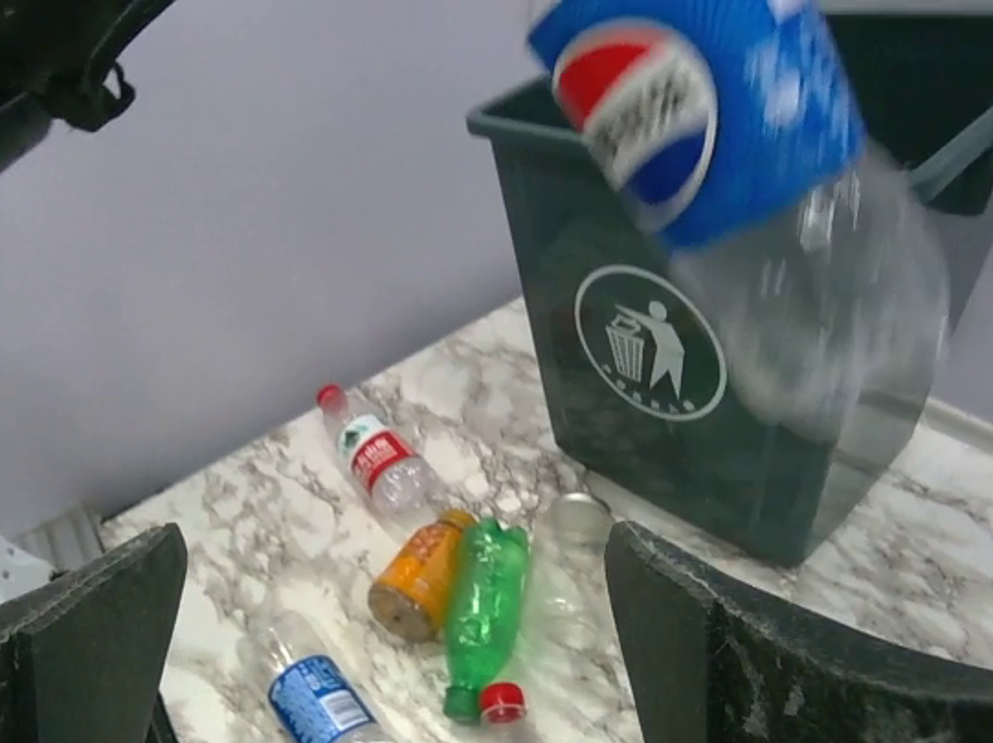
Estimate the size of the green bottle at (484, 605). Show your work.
Actual size ≈ 15.7 cm
Edges: (463, 722), (500, 525)
Size in pixels = sqrt((500 - 463)^2 + (722 - 525)^2) = 200 px
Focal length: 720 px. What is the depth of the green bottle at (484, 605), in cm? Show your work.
Distance = focal length * actual size / size in pixels = 720 * 15.7 / 200 = 56.5 cm
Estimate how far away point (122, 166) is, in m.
0.681
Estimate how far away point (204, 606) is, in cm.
68.4
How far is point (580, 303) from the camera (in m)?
0.552
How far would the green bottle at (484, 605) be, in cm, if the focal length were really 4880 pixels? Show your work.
Distance = focal length * actual size / size in pixels = 4880 * 15.7 / 200 = 383.1 cm
